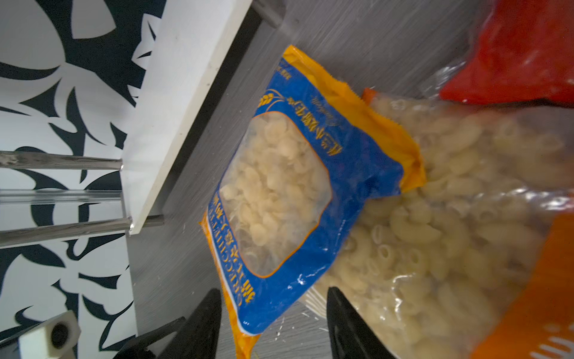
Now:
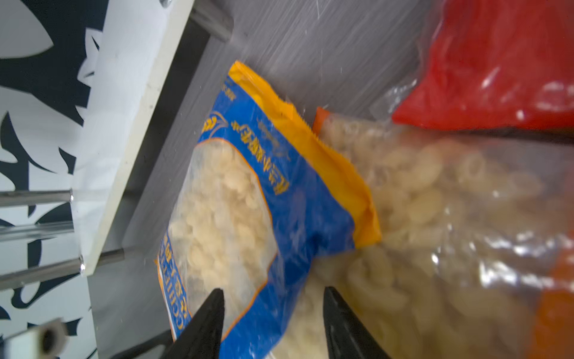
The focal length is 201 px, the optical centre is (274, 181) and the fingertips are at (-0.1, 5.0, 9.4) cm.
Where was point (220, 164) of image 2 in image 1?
[274, 134]
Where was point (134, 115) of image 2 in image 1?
[193, 90]
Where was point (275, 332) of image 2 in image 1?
[325, 262]
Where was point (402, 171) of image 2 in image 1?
[445, 135]
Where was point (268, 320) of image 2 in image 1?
[319, 254]
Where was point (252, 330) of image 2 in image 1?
[302, 263]
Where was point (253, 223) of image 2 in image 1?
[302, 183]
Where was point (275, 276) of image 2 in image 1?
[328, 218]
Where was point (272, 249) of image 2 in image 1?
[325, 199]
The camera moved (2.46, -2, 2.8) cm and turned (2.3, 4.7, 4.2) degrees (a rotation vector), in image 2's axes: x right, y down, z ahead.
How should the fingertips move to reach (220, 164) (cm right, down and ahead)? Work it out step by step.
Match in image 1: (274, 134)
Lens distortion: small
With the camera's turn undone = (274, 134) rotated by (-2.3, -4.7, -4.2) degrees = (254, 143)
Shift in x = 254 - 220 = 34 px
Pixels from centre = 254 - 274 = -20 px
Depth = (focal length · move right - pixels from centre · move ahead) / shift = (201 · 2.46 - (-20) · 2.8) / 34 = (494.46 - (-56)) / 34 = 550.46 / 34 = 16.2 cm
Right of the camera = (x - centre x) · depth / focal length = (220 - 274) · 16.2 / 201 = -4.4 cm
Down from the camera = (y - centre y) · depth / focal length = (164 - 181) · 16.2 / 201 = -1.4 cm
From the fingertips = (right, down, depth) - fingertips = (-4.4, -1.4, 16.2) - (-0.1, 5.0, 9.4) = (-4.3, -6.4, 6.8) cm
If I closed now, would that point be between the fingertips? no
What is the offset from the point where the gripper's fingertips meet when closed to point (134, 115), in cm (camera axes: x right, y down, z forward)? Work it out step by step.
Match in image 1: (193, 90)
Lens distortion: small
With the camera's turn undone = (193, 90) rotated by (-2.3, -4.7, -4.2) degrees = (168, 103)
Shift in x = 168 - 134 = 34 px
Pixels from centre = 168 - 274 = -106 px
Depth = (focal length · move right - pixels from centre · move ahead) / shift = (201 · 2.46 - (-106) · 2.8) / 34 = (494.46 - (-296.8)) / 34 = 791.26 / 34 = 23.3 cm
Right of the camera ≈ -16.2 cm
Down from the camera ≈ -7.2 cm
From the fingertips = (right, down, depth) - fingertips = (-16.2, -7.2, 23.3) - (-0.1, 5.0, 9.4) = (-16.1, -12.2, 13.9) cm
If I closed now, would that point be between the fingertips? no
